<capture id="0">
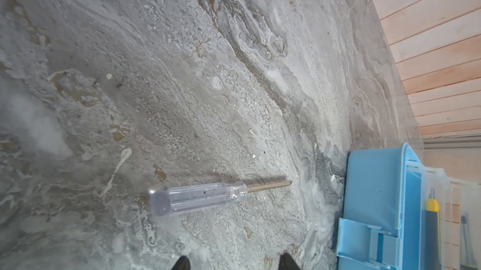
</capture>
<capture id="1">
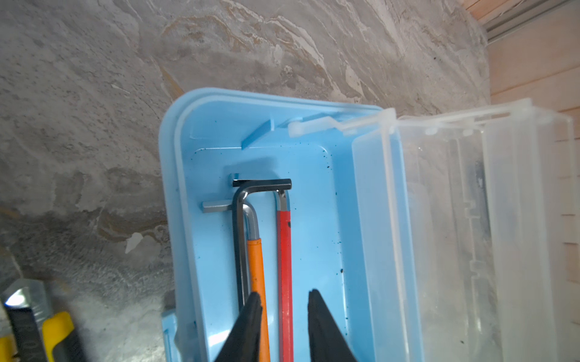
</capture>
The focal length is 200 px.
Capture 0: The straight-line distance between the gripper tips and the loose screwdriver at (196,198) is 6.1 cm.
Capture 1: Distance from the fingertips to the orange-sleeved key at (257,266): 7.0 cm.
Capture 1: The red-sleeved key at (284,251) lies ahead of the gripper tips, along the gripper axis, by 7.0 cm.
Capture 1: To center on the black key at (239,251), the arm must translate left.
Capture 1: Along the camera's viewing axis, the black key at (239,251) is 15.5 cm out.
